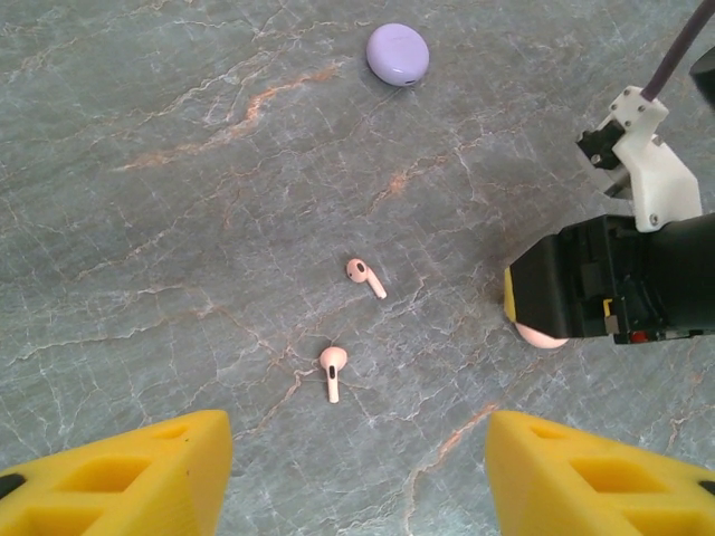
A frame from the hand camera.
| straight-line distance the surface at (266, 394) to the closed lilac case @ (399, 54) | 0.261 m |
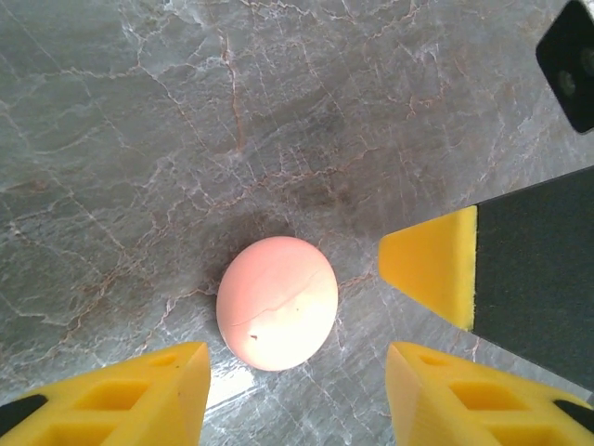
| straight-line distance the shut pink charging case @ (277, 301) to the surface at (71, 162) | 0.076 m |
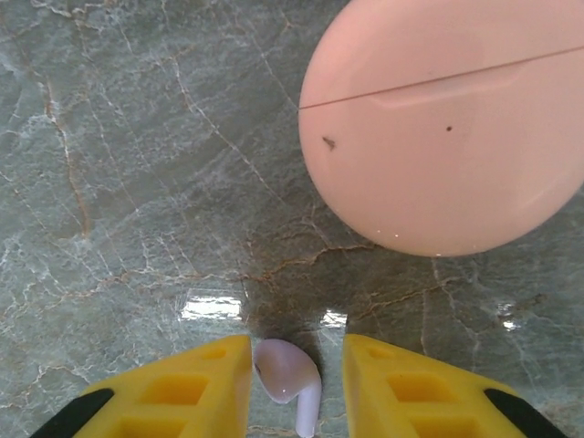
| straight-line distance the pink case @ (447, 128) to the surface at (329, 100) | 0.019 m |
